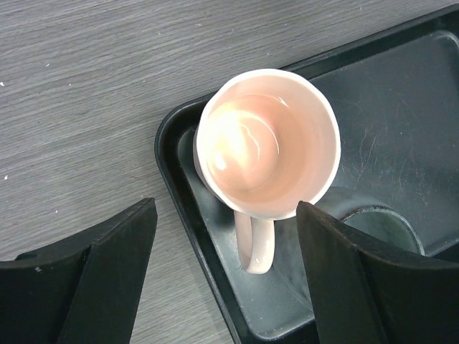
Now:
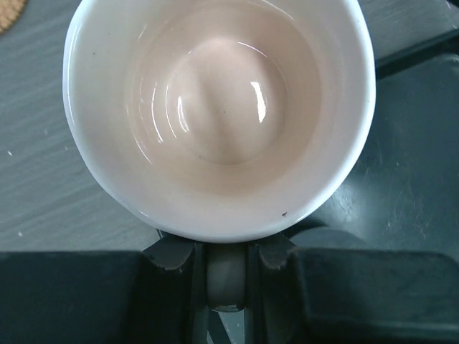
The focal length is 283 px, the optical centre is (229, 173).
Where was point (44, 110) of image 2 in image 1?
[47, 39]
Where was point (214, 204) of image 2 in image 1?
moved
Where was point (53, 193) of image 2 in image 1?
[50, 133]
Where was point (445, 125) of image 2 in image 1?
[445, 101]
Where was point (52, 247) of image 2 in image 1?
[43, 195]
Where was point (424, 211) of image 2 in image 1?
[426, 181]
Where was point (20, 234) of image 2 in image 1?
[5, 177]
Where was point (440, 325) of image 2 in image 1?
on the gripper
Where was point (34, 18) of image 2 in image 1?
out of view
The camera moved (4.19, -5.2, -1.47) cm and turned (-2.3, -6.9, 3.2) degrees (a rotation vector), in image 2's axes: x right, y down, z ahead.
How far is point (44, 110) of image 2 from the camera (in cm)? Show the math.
Match in image 1: (47, 39)
Lens distortion: small
Corrected for the turn = (47, 39) rotated by (2.3, 6.9, -3.2) degrees = (82, 44)
Shift in y = 44 - 110 = -66 px
Pixels from centre = 44 - 173 = -129 px
Depth = (focal length * move down - pixels from centre * move ahead) / shift = (283 * (-5.2) - (-129) * (-1.47)) / (-66) = (-1471.6 - 189.63) / (-66) = -1661.23 / (-66) = 25.2 cm
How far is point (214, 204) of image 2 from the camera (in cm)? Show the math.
Match in image 1: it moved, so can't triangulate
Depth by eye ~ 11.0 cm
